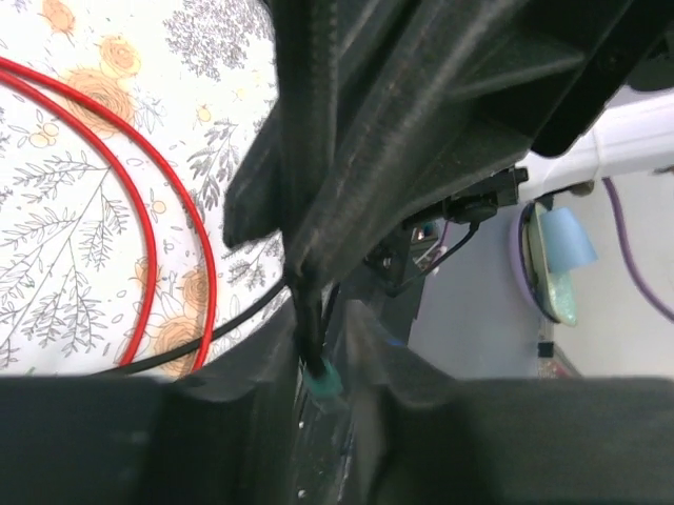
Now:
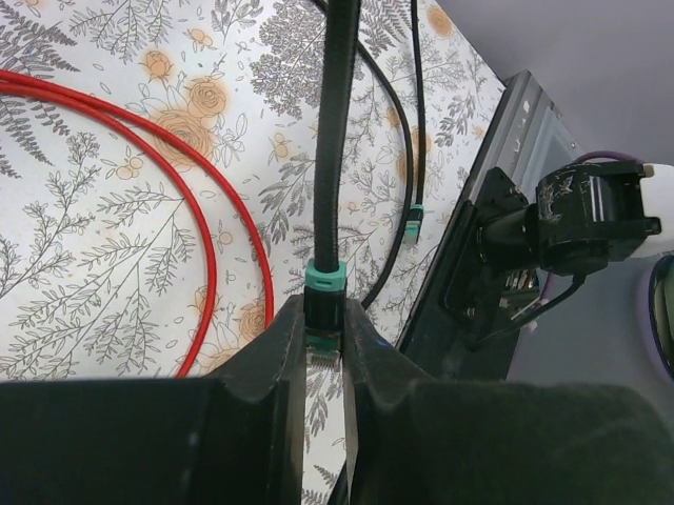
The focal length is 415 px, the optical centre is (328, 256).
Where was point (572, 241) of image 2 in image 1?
[470, 194]
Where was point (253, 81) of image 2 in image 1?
[167, 40]
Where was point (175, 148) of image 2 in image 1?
[93, 113]
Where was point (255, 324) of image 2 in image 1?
[198, 291]
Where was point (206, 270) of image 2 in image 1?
[144, 241]
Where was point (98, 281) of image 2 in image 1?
[27, 261]
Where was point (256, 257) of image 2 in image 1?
[191, 224]
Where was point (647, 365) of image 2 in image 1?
[518, 295]
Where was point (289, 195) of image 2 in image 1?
[216, 160]
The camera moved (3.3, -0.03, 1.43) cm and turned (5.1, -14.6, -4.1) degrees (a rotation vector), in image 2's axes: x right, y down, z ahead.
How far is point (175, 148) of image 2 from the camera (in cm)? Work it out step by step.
Same point in image 1: (93, 113)
Lens distortion: small
With the camera's turn undone = (93, 113) rotated by (-5.1, 14.6, 4.1) degrees = (229, 154)
Shift in x = 229 - 175 = 54 px
Pixels from centre = 229 - 328 = -99 px
Depth = (focal length × move right - pixels from centre × move ahead) / shift = (415 × 3.3 - (-99) × 1.43) / 54 = (1369.5 - (-141.57)) / 54 = 1511.07 / 54 = 28.0 cm
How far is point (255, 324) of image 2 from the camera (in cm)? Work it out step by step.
Same point in image 1: (198, 291)
Lens distortion: small
With the camera's turn undone = (198, 291) rotated by (-5.1, 14.6, 4.1) degrees = (304, 321)
Shift in x = 304 - 255 = 49 px
Pixels from centre = 304 - 328 = -24 px
Depth = (focal length × move right - pixels from centre × move ahead) / shift = (415 × 3.3 - (-24) × 1.43) / 49 = (1369.5 - (-34.32)) / 49 = 1403.82 / 49 = 28.6 cm
